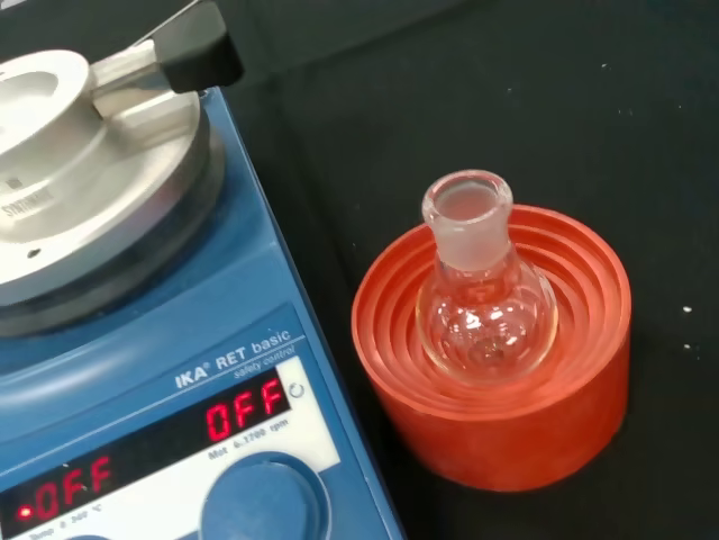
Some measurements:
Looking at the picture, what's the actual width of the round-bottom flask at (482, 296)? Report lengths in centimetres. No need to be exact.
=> Maybe 4 cm.
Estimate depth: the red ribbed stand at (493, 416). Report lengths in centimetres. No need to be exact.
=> Around 21 cm.
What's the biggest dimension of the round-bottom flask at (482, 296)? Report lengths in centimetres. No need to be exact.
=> Around 7 cm, longest side.
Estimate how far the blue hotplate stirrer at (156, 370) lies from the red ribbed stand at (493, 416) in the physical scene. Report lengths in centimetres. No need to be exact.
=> roughly 12 cm
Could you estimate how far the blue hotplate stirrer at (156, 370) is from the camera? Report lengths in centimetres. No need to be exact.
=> 24 cm or so.
